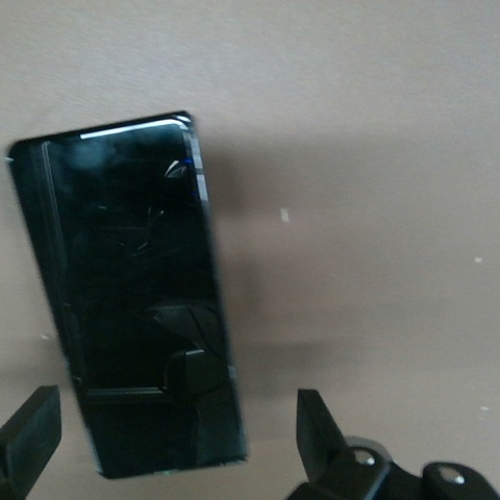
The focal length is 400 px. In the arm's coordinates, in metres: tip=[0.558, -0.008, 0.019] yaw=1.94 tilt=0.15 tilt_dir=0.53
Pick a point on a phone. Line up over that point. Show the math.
Phone: at (133, 302)
Spot straight below the gripper: (182, 392)
Offset right in the picture ≈ -0.017 m
Offset up in the picture ≈ 0.041 m
Picture right, in the arm's axes = (cos(yaw), sin(yaw)) = (cos(1.94), sin(1.94)) = (-0.361, 0.933)
Picture up, in the arm's axes = (-sin(yaw), cos(yaw)) = (-0.933, -0.361)
Move = offset right × picture right + offset up × picture up = -0.017 × (-0.361, 0.933) + 0.041 × (-0.933, -0.361) = (-0.032, -0.031) m
New position = tip + move = (0.558, -0.008) + (-0.032, -0.031) = (0.526, -0.039) m
Length of the move = √((-0.032)² + (-0.031)²) = 0.045 m
Already lined up (within 0.02 m)? 0.045 ≥ 0.02, so no
